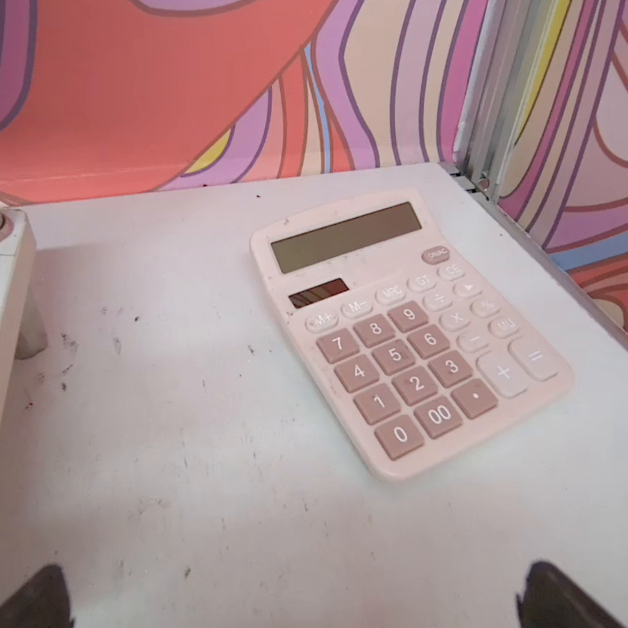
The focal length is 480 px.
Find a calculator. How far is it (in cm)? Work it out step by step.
Location: (432, 366)
Opposite edges: (337, 201), (483, 441)
Apparent size = √((483 - 337)² + (441 - 201)²) = 281 px
Physical size ≈ 15.2 cm
Depth = focal length · physical size / apparent size = 480 · 15.2 / 281 = 26.0 cm
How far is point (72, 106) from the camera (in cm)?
38.0
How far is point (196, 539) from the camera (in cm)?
19.2
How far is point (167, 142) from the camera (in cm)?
41.0
